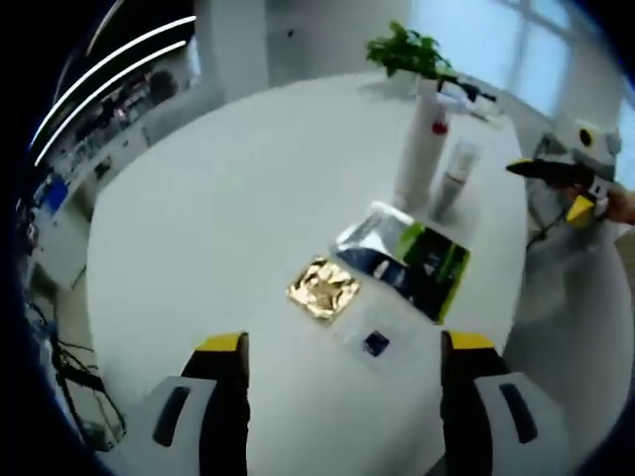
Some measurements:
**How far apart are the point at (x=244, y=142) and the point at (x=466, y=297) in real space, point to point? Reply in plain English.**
Taking depth into account, the point at (x=244, y=142) and the point at (x=466, y=297) are 546 mm apart.

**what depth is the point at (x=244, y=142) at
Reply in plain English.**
Along the camera's viewing axis, the point at (x=244, y=142) is 438 mm out.

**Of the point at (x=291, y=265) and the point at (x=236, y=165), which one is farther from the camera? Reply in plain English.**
Between the point at (x=236, y=165) and the point at (x=291, y=265), the greater distance from the camera belongs to the point at (x=236, y=165).

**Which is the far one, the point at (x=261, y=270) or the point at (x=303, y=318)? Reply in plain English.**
Between the point at (x=261, y=270) and the point at (x=303, y=318), the object deeper in the scene is the point at (x=261, y=270).

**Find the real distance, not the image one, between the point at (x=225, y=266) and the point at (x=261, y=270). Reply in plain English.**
Straight-line distance, the point at (x=225, y=266) to the point at (x=261, y=270): 51 mm.

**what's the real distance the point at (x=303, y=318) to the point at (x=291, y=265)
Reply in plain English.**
The distance of the point at (x=303, y=318) from the point at (x=291, y=265) is about 66 mm.

